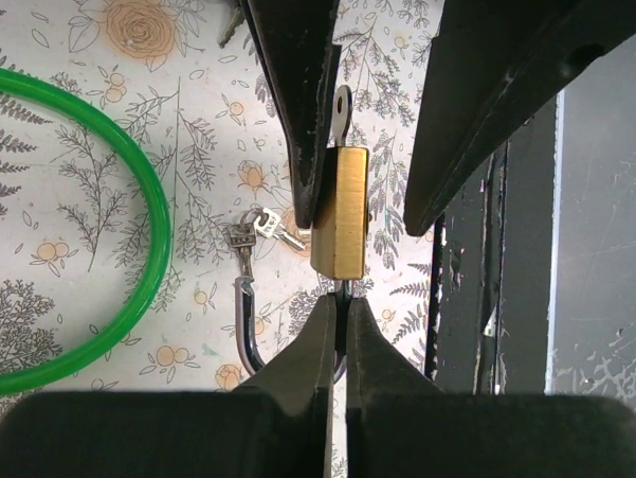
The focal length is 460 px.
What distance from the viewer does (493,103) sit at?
106 millimetres

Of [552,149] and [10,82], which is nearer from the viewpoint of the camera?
[10,82]

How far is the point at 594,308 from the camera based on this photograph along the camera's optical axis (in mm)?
421

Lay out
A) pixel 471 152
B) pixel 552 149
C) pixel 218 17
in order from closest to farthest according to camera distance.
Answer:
pixel 471 152
pixel 218 17
pixel 552 149

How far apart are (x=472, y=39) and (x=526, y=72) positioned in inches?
0.90

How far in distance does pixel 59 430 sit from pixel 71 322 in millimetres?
285

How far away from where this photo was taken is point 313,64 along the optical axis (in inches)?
3.91

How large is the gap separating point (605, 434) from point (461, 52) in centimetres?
11.3

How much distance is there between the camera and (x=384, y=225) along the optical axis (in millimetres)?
355

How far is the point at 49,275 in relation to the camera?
11.09 inches

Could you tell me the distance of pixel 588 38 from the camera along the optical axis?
89 millimetres

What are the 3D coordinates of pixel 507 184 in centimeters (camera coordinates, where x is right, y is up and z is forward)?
(16.8, 4.8, 39.2)

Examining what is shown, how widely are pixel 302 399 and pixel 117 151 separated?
0.265 metres

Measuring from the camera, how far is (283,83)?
0.103 meters

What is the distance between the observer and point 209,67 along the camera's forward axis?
31.9 cm

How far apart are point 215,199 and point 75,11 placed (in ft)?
0.467

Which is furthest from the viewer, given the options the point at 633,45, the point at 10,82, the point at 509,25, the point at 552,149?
the point at 633,45

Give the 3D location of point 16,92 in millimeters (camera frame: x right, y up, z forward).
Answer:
(-175, 85, 276)

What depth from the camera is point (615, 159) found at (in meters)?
0.441

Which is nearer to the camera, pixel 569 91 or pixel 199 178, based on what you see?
pixel 199 178

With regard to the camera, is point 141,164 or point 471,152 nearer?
point 471,152

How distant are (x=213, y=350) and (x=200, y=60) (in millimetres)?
196

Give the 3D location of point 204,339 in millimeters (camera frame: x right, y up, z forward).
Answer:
(-75, -67, 308)
